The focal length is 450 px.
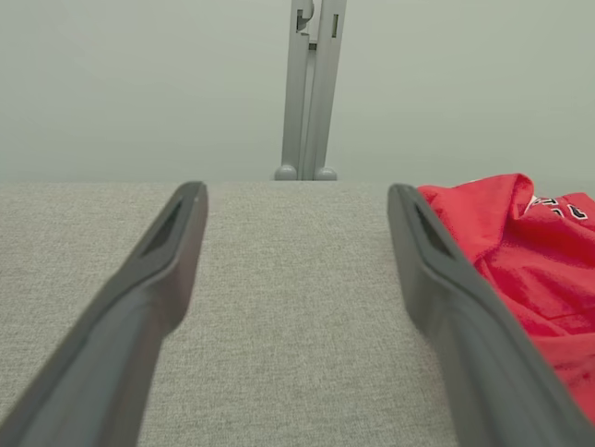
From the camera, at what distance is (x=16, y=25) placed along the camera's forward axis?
59.4 cm

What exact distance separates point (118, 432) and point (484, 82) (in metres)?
0.828

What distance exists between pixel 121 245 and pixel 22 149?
18.87 inches

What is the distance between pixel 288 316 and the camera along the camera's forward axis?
294mm

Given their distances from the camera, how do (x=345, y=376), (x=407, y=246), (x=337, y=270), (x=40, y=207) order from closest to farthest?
(x=407, y=246) < (x=345, y=376) < (x=337, y=270) < (x=40, y=207)

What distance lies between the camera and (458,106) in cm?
78.0

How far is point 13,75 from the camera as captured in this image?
2.061 feet

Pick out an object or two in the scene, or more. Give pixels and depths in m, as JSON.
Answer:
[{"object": "garment", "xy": [579, 300], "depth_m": 0.284}]

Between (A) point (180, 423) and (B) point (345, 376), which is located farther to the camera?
(B) point (345, 376)

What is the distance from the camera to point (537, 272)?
0.297 m

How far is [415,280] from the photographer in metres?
0.087

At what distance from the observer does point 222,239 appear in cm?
36.0

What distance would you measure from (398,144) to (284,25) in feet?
0.955

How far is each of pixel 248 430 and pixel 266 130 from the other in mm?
584

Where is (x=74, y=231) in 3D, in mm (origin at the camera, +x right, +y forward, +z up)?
(-178, 356, -6)

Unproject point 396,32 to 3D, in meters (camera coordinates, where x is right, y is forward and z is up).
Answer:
(0.158, 0.692, 0.303)

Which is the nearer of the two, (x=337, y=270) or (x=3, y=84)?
(x=337, y=270)

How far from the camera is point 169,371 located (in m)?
0.253
